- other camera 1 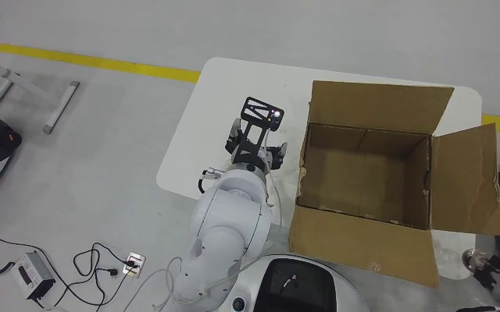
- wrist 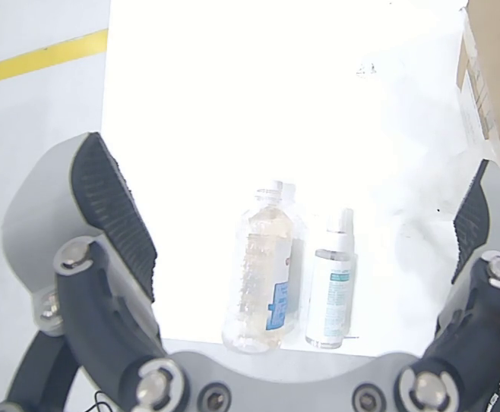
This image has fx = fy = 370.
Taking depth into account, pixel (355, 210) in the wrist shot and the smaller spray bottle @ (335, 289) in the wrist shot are 8.5 cm apart.
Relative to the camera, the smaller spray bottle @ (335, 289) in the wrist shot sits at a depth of 37.9 cm.
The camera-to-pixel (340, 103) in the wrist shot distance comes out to 39.4 cm.
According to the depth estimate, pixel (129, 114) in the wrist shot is 53.4 cm from the camera.
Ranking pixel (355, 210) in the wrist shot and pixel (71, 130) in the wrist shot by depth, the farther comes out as pixel (71, 130) in the wrist shot.
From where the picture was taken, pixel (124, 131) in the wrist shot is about 54.1 cm away.
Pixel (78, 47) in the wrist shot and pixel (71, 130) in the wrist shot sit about 33.8 cm from each other.
